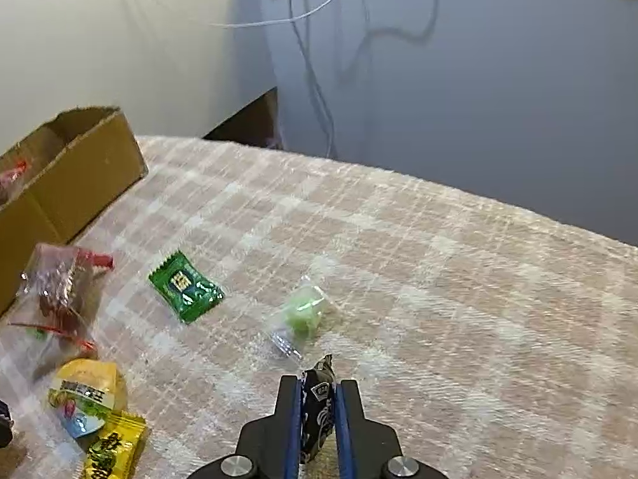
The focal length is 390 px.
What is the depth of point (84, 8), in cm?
35.2
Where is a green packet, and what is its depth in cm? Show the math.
Pixel: (177, 281)
Edge pixels: (168, 302), (200, 273)
Size in pixels = sqrt((200 - 168)^2 + (302 - 273)^2) = 43 px
Real size: about 2.3 cm
Distance from the camera = focal length * real size / size in pixels = 390 * 2.3 / 43 = 20.9 cm
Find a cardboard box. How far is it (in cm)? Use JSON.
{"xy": [82, 157], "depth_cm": 24.7}
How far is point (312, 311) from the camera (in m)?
0.176
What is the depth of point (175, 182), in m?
0.283
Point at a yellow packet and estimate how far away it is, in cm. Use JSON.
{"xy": [110, 459], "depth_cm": 14.1}
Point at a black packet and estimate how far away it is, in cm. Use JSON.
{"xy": [315, 381], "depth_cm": 13.1}
